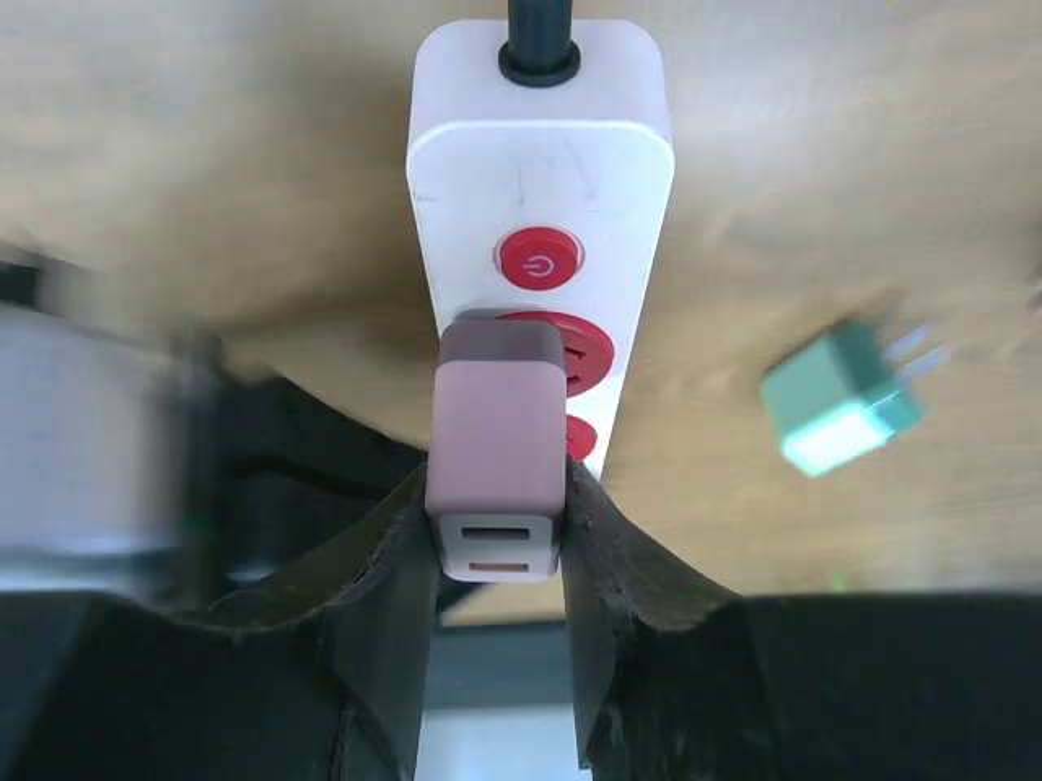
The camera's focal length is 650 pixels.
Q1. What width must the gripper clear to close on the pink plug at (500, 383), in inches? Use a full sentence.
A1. Width-wise, the pink plug at (500, 383) comes in at 1.0 inches.

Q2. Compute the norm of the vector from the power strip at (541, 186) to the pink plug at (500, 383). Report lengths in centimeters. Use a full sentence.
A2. The 3D distance between the power strip at (541, 186) and the pink plug at (500, 383) comes to 4.0 centimeters.

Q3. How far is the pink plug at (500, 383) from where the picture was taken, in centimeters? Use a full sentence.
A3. From the viewpoint of this photo, the pink plug at (500, 383) is 13.1 centimeters away.

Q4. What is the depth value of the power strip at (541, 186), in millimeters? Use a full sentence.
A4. From the viewpoint of this photo, the power strip at (541, 186) is 112 millimeters away.

